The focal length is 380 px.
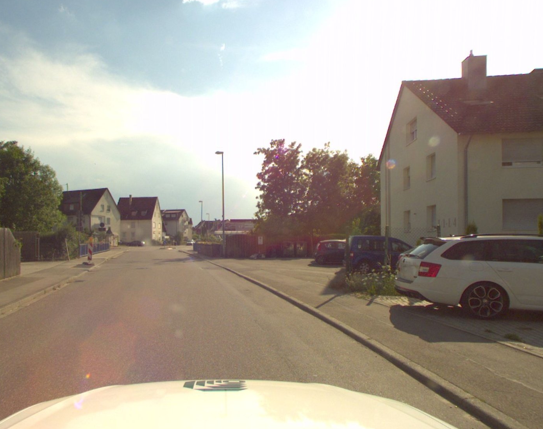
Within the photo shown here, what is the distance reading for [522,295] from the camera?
277 inches

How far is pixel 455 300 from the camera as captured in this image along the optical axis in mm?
7079

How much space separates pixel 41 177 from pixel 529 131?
39.9 metres

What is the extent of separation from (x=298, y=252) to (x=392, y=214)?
7565 millimetres

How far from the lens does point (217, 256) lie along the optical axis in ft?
95.1

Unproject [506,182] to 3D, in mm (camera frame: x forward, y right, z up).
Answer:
(18748, 10063, 1307)

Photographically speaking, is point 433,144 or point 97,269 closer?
point 97,269

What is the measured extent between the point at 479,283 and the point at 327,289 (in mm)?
4429

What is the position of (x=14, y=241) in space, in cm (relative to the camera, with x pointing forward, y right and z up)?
(1308, -987, -100)

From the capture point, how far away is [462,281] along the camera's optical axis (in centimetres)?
707

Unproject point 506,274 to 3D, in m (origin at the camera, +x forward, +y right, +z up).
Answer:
(7.08, 3.84, -1.03)

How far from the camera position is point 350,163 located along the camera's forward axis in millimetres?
42334

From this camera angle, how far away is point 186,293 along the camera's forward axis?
35.6ft

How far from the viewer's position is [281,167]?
139ft

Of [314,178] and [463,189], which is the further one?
[314,178]

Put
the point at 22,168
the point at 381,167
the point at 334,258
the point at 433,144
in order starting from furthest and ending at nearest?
the point at 22,168 → the point at 381,167 → the point at 334,258 → the point at 433,144

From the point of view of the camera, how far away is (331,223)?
123 ft

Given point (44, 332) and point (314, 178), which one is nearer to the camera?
point (44, 332)

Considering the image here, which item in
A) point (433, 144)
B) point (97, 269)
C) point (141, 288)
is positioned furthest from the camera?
point (433, 144)

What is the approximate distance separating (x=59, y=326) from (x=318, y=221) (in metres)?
33.7

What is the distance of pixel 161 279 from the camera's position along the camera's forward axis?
47.9ft

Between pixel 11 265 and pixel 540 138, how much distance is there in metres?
22.8

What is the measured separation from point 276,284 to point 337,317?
197 inches
